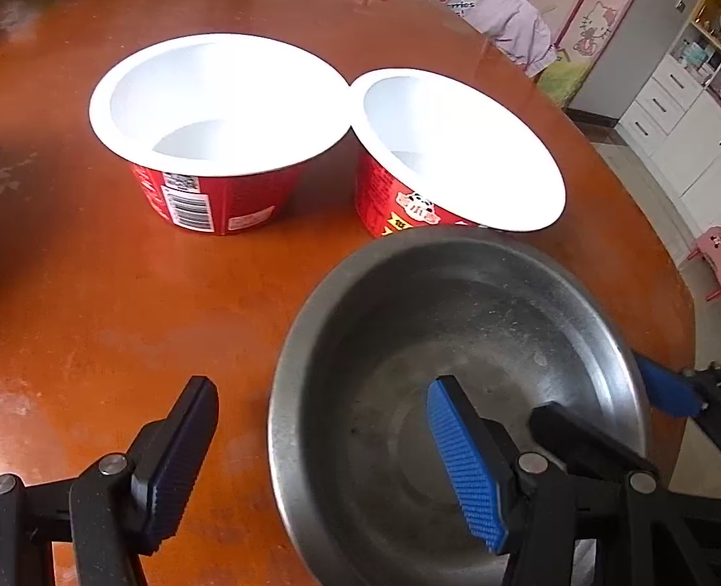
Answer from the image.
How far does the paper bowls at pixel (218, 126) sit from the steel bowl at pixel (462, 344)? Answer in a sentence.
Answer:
The real-world distance between the steel bowl at pixel (462, 344) and the paper bowls at pixel (218, 126) is approximately 16.4 cm.
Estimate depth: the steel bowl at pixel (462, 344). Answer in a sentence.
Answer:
In this image, the depth of the steel bowl at pixel (462, 344) is roughly 16.0 cm.
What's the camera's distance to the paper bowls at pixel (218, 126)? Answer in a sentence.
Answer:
The paper bowls at pixel (218, 126) lies at roughly 19.4 cm from the camera.
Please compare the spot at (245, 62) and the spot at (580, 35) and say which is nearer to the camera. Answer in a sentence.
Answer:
When the spot at (245, 62) and the spot at (580, 35) are compared by distance to the camera, the closer is the spot at (245, 62).
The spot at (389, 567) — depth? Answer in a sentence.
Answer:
The spot at (389, 567) sits 11.0 cm from the camera.
